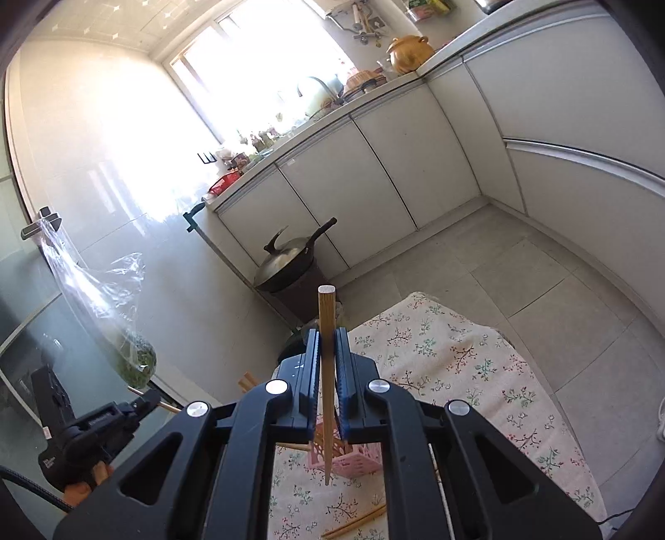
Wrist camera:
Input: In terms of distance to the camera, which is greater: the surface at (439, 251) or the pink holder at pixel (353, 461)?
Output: surface at (439, 251)
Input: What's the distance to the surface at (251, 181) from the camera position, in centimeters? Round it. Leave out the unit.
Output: 113
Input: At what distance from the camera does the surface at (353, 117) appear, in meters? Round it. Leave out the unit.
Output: 0.97
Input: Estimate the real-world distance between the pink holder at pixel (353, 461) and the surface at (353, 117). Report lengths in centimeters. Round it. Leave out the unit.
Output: 118
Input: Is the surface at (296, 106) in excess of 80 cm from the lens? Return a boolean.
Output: True
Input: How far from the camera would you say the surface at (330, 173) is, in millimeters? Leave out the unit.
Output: 1100
